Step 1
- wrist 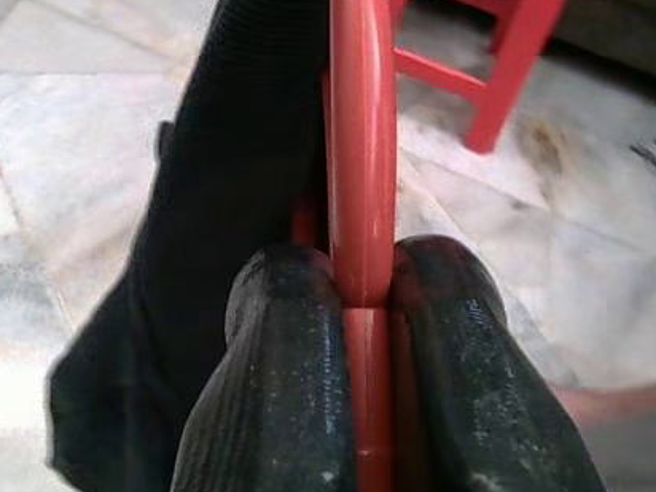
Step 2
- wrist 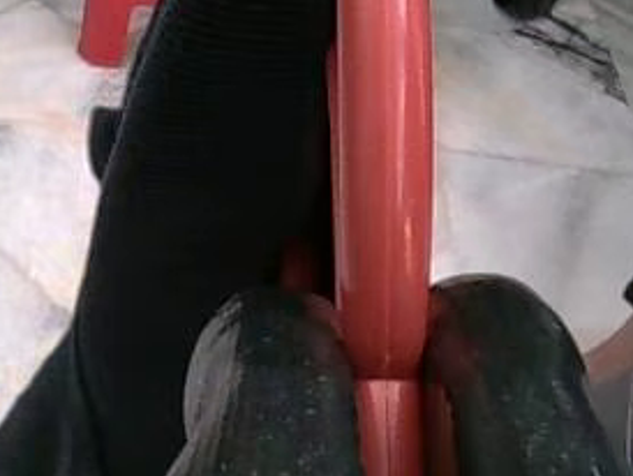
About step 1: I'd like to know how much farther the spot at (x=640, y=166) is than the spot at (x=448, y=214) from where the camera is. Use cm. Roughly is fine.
The spot at (x=640, y=166) is farther by 21 cm.
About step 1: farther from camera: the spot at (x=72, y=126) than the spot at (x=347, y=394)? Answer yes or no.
Yes
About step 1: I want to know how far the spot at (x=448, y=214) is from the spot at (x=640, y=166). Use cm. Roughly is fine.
About 50 cm, straight-line.
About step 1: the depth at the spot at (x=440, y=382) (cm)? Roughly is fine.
6 cm from the camera.
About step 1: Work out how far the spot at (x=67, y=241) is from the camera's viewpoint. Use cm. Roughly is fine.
Somewhere near 88 cm.
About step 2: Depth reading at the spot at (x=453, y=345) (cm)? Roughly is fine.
It's about 8 cm away.
